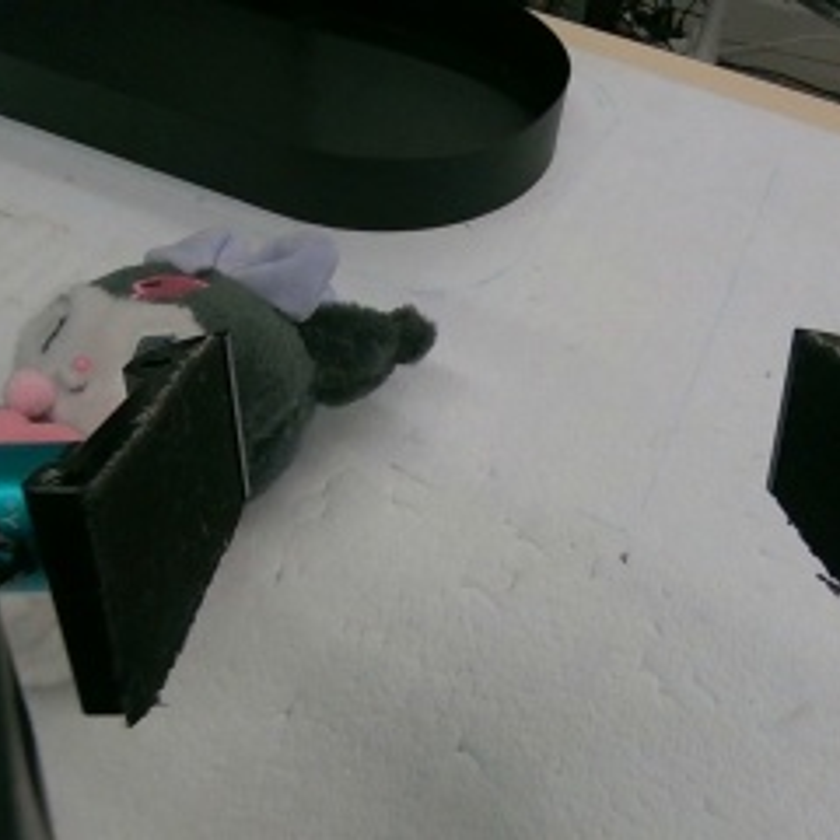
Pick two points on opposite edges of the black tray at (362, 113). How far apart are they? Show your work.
True size ≈ 21.4 cm
Edges: (5, 115), (558, 115)
Apparent size = 558 − 5 = 553 px
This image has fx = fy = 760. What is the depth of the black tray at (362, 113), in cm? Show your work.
Distance = focal length × true size / apparent size = 760 × 21.4 / 553 = 29.4 cm
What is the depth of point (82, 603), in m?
0.073
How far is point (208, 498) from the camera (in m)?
0.097
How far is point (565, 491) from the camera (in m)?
0.206
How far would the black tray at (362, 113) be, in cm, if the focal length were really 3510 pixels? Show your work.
Distance = focal length × true size / apparent size = 3510 × 21.4 / 553 = 135.8 cm
